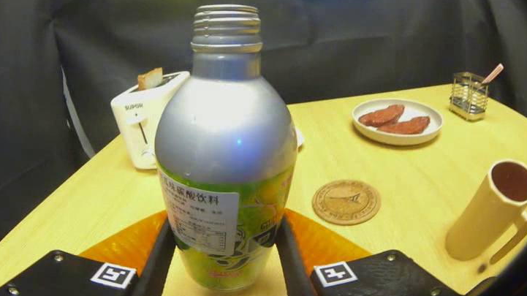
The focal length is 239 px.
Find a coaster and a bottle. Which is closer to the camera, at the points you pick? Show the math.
Coaster: at (345, 201), depth ≈ 25.8 cm
Bottle: at (225, 152), depth ≈ 8.2 cm
Comparison: 8.2 < 25.8
Closer to the camera: bottle
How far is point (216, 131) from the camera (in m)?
0.08
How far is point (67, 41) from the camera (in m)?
0.68
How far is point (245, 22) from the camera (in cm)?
8.3
